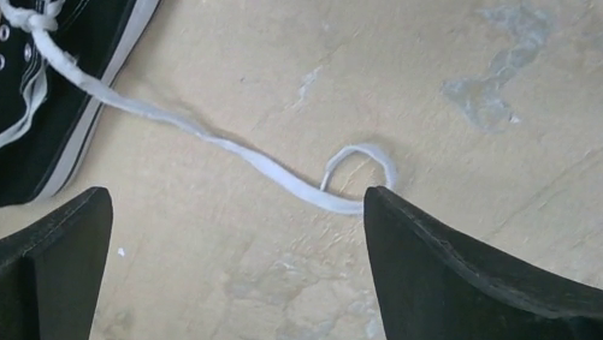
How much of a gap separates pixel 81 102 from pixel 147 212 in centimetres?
7.9

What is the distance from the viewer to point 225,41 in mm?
280

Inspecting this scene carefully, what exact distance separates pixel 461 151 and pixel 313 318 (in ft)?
0.407

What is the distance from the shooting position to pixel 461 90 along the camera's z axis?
0.257 metres

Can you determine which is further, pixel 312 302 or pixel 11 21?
pixel 312 302

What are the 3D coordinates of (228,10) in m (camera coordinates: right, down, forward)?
(-0.040, -0.086, 0.275)

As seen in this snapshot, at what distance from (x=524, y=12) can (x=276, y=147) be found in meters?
0.135

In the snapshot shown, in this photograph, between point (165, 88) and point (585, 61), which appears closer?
point (585, 61)

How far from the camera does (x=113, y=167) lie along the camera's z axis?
1.036 feet

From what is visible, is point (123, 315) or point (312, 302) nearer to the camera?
point (312, 302)

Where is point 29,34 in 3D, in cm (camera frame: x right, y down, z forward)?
(-14.3, -7.1, 25.7)

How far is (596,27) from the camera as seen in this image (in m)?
0.238

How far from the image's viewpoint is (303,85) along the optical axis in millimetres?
275

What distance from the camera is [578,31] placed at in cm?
24.0

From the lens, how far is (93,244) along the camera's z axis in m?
0.126

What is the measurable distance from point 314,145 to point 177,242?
0.348 feet

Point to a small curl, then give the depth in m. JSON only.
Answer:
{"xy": [359, 165], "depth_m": 0.277}

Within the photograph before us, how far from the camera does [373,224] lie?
0.470 feet
